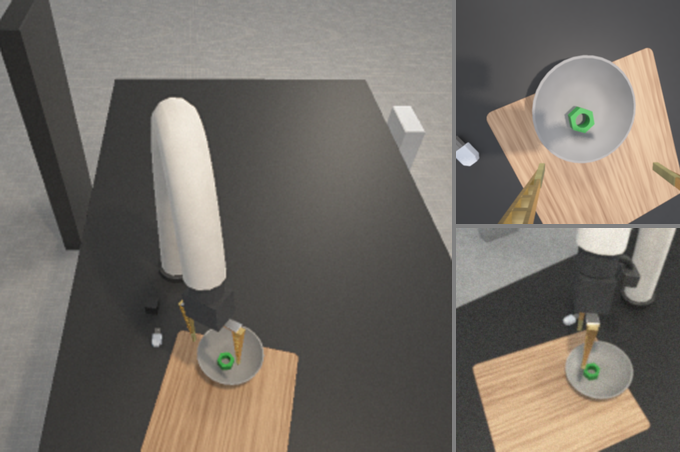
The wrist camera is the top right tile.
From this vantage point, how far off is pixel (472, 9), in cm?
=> 16.8 cm from the camera.
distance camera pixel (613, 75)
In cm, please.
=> Approximately 19.7 cm.
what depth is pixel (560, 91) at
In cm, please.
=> The camera is 20.1 cm from pixel (560, 91).
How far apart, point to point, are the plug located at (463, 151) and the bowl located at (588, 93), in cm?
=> 18.3 cm or so.
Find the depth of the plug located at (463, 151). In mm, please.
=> Roughly 178 mm.
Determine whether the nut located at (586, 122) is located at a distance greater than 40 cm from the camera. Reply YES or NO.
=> NO.
